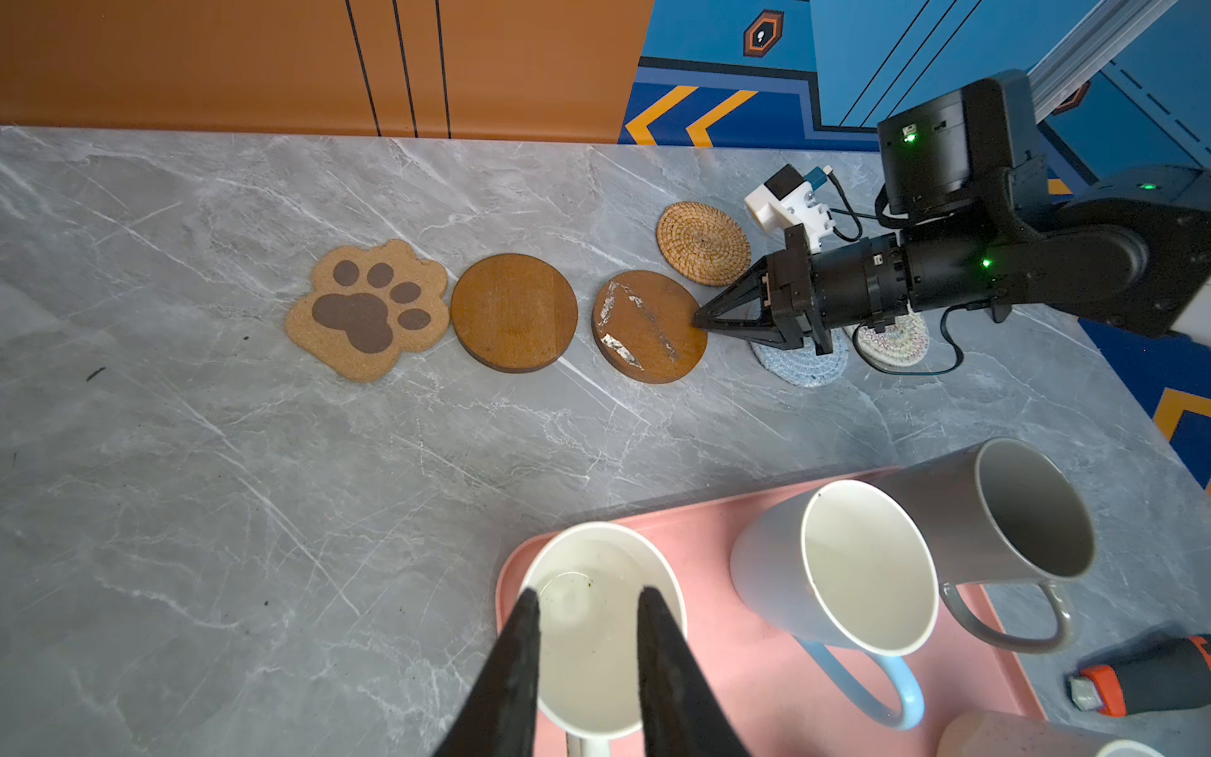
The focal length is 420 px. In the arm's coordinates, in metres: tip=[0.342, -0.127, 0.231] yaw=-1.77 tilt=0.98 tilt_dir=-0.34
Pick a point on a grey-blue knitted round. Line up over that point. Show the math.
Grey-blue knitted round: pixel (803, 373)
Where the gripper would land: (518, 620)
Gap right in the image ≈ 0.257 m
Gap up in the image ≈ 0.193 m
Image right, in the arm's axes = (cos(yaw), sin(yaw)) = (cos(-1.77), sin(-1.77)) = (-0.198, -0.980)
Image up, in the arm's axes = (-sin(yaw), cos(yaw)) = (0.980, -0.198)
Move = gap right × image right + gap up × image up = 0.257 × (-0.198, -0.980) + 0.193 × (0.980, -0.198) = (0.138, -0.290) m
Target = tip + move = (0.342, -0.127) + (0.138, -0.290) = (0.480, -0.417) m
Distance to move = √(0.138² + (-0.290)²) = 0.321 m
Already lined up (within 0.02 m)? 0.321 ≥ 0.02, so no
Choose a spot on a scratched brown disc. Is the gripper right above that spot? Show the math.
Scratched brown disc: pixel (648, 327)
Where the gripper would land: (518, 620)
Gap right in the image ≈ 0.101 m
Gap up in the image ≈ 0.218 m
Image right, in the arm's axes = (cos(yaw), sin(yaw)) = (cos(-1.77), sin(-1.77)) = (-0.198, -0.980)
Image up, in the arm's axes = (-sin(yaw), cos(yaw)) = (0.980, -0.198)
Move = gap right × image right + gap up × image up = 0.101 × (-0.198, -0.980) + 0.218 × (0.980, -0.198) = (0.194, -0.142) m
Target = tip + move = (0.342, -0.127) + (0.194, -0.142) = (0.536, -0.269) m
Distance to move = √(0.194² + (-0.142)²) = 0.240 m
Lined up (within 0.02 m)? 0.240 ≥ 0.02, so no
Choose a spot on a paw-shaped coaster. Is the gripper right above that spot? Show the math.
Paw-shaped coaster: pixel (366, 311)
Where the gripper would land: (518, 620)
Gap right in the image ≈ -0.136 m
Gap up in the image ≈ 0.206 m
Image right, in the arm's axes = (cos(yaw), sin(yaw)) = (cos(-1.77), sin(-1.77)) = (-0.198, -0.980)
Image up, in the arm's axes = (-sin(yaw), cos(yaw)) = (0.980, -0.198)
Move = gap right × image right + gap up × image up = -0.136 × (-0.198, -0.980) + 0.206 × (0.980, -0.198) = (0.229, 0.092) m
Target = tip + move = (0.342, -0.127) + (0.229, 0.092) = (0.571, -0.035) m
Distance to move = √(0.229² + 0.092²) = 0.247 m
Lined up (within 0.02 m)? 0.247 ≥ 0.02, so no
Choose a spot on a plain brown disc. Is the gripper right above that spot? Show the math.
Plain brown disc: pixel (514, 313)
Where the gripper would land: (518, 620)
Gap right in the image ≈ -0.019 m
Gap up in the image ≈ 0.216 m
Image right, in the arm's axes = (cos(yaw), sin(yaw)) = (cos(-1.77), sin(-1.77)) = (-0.198, -0.980)
Image up, in the arm's axes = (-sin(yaw), cos(yaw)) = (0.980, -0.198)
Move = gap right × image right + gap up × image up = -0.019 × (-0.198, -0.980) + 0.216 × (0.980, -0.198) = (0.215, -0.024) m
Target = tip + move = (0.342, -0.127) + (0.215, -0.024) = (0.557, -0.151) m
Distance to move = √(0.215² + (-0.024)²) = 0.216 m
Lined up (within 0.02 m)? 0.216 ≥ 0.02, so no
